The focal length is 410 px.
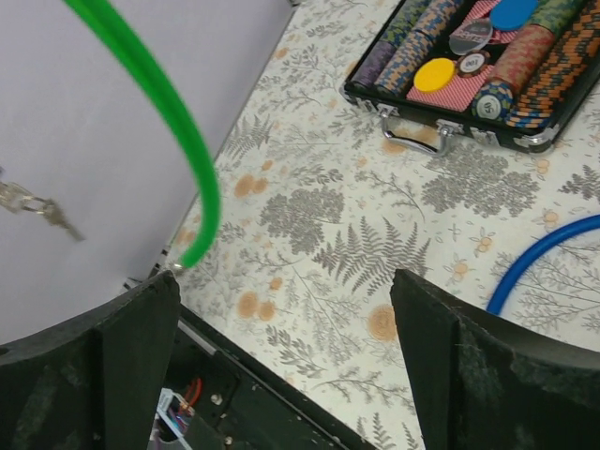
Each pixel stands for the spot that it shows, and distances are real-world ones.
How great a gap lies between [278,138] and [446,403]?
634mm

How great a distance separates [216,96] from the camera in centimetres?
86.1

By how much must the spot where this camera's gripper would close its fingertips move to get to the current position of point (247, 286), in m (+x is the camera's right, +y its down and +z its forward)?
(-0.071, 0.070, 0.444)

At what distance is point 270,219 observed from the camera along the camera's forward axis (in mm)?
625

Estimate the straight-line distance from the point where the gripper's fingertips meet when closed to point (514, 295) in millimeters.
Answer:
310

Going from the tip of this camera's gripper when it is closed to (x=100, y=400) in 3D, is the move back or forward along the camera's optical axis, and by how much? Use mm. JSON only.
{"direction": "back", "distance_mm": 62}

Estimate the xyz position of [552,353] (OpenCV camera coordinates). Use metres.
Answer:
(0.047, 0.024, 0.076)

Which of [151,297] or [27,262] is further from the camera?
[27,262]

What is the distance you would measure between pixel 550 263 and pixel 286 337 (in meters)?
0.304

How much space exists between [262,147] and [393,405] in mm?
472

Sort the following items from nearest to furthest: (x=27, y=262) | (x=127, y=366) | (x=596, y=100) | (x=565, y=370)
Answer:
(x=565, y=370)
(x=127, y=366)
(x=596, y=100)
(x=27, y=262)

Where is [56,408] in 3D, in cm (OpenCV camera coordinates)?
(-4.4, 3.3, 7.0)

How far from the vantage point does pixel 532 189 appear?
1.340ft

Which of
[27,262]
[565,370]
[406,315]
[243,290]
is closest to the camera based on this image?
[565,370]

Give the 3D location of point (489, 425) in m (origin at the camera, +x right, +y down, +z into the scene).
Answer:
(0.037, 0.039, 0.079)

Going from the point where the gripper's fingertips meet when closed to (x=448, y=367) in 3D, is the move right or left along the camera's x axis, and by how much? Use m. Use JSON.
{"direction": "right", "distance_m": 0.042}

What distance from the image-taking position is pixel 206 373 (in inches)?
22.13

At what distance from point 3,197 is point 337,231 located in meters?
0.369

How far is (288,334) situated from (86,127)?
51.3cm

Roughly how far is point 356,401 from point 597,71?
40.2 cm

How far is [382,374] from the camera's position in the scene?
422 millimetres

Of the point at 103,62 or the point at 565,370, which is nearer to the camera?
the point at 565,370

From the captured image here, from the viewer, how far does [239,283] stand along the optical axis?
60.7 cm

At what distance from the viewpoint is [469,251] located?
0.421 metres

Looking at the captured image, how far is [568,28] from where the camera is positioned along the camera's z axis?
426mm

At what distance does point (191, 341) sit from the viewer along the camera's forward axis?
605mm

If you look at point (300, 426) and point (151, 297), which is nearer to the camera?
point (151, 297)
